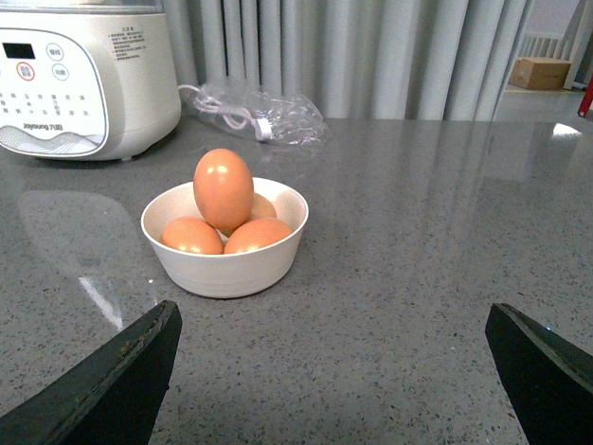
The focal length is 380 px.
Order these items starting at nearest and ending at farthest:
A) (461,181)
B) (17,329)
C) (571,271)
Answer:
(17,329), (571,271), (461,181)

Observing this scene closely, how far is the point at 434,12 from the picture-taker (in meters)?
0.620

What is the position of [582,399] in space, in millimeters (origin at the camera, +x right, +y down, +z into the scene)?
(54, 33, 70)

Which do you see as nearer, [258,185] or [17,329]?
[17,329]

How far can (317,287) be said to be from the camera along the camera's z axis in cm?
27.4

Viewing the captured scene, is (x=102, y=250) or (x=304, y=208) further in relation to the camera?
(x=102, y=250)

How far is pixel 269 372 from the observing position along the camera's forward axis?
21.0 centimetres

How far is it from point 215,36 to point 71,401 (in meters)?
0.654

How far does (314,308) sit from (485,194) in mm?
273

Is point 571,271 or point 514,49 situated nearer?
point 571,271

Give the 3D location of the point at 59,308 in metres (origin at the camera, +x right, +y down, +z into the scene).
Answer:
(-0.160, 0.058, 0.251)

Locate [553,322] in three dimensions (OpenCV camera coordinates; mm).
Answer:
(170, 66, 246)

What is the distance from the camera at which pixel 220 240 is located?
0.269 metres

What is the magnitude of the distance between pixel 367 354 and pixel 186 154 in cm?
38.6

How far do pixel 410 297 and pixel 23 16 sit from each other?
442 millimetres

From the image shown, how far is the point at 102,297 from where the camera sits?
10.25 inches

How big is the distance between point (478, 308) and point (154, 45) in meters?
0.450

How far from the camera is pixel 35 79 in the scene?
391 millimetres

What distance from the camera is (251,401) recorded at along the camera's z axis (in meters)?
0.193

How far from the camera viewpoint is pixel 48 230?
336 millimetres

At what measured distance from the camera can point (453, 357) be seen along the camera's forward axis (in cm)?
22.0

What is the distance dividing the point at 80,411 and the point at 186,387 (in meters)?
0.151

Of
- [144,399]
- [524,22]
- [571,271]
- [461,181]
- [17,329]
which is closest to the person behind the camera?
[144,399]
